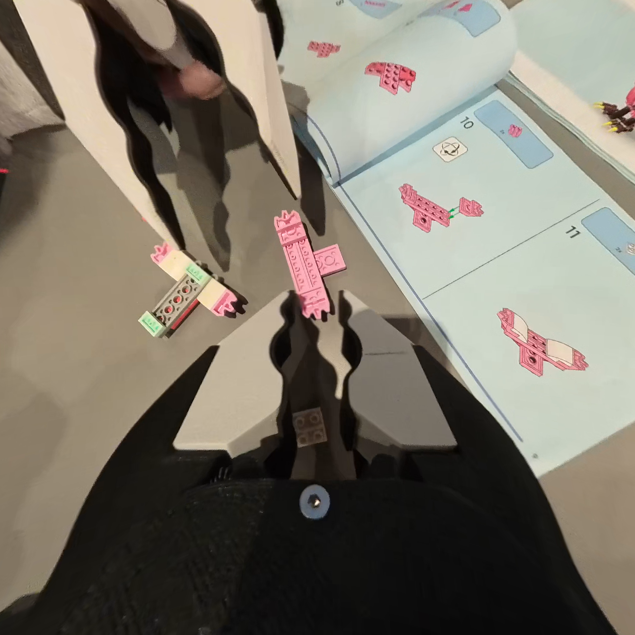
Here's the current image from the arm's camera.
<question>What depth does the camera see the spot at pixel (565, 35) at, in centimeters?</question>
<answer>17.6 centimeters.</answer>
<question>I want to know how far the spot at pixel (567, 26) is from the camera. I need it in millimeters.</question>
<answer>177 millimeters.</answer>
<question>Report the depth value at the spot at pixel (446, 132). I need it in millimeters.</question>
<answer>173 millimeters.</answer>
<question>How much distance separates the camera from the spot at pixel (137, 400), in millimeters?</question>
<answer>161 millimeters.</answer>
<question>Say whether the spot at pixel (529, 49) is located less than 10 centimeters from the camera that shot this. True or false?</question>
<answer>False.</answer>
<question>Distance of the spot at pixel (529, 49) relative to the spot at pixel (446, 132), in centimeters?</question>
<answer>8.2 centimeters.</answer>
